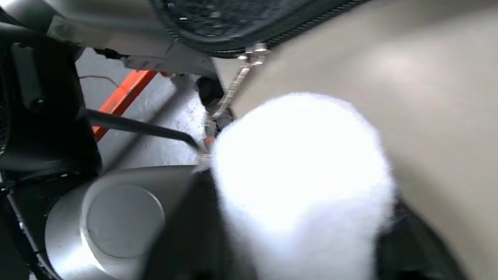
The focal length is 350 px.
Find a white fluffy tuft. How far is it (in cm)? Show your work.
Location: (300, 184)
Endpoints: (237, 243), (394, 199)
Size in pixels = sqrt((394 - 237)**2 + (243 - 199)**2) = 163 px
Actual size ~ 3.1 cm
Distance from the camera = focal length * actual size / size in pixels = 350 * 3.1 / 163 = 6.7 cm
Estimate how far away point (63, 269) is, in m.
0.249
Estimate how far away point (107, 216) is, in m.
0.254
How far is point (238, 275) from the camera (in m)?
0.069
